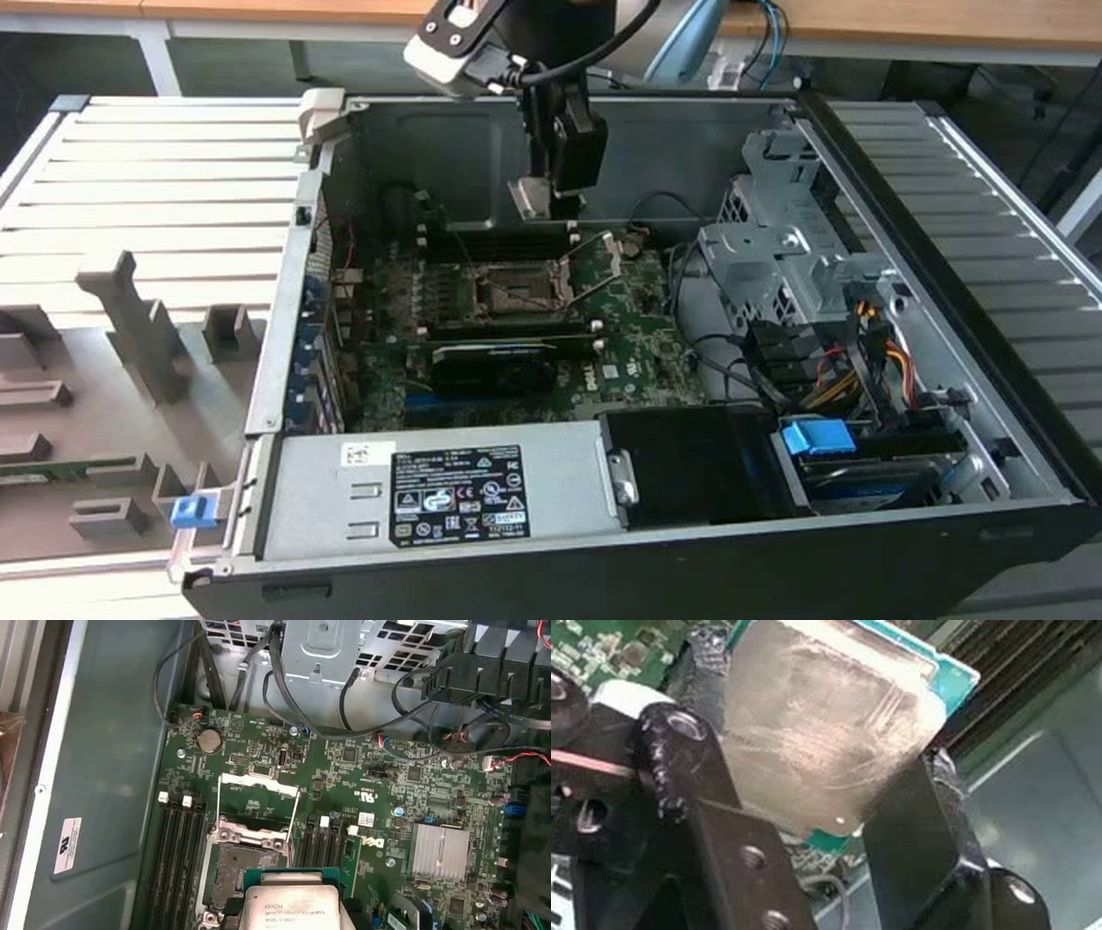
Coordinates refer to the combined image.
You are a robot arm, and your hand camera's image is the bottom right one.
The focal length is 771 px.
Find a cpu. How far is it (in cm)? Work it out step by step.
Pixel: (824, 725)
Edge pixels: (727, 665), (905, 764)
Apparent size = sqrt((905 - 727)^2 + (764 - 665)^2) = 204 px
Real size ≈ 4.0 cm
Distance from the camera = focal length * real size / apparent size = 771 * 4.0 / 204 = 15.1 cm
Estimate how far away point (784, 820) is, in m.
0.16
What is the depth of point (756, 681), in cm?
14.0
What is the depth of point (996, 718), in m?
0.30
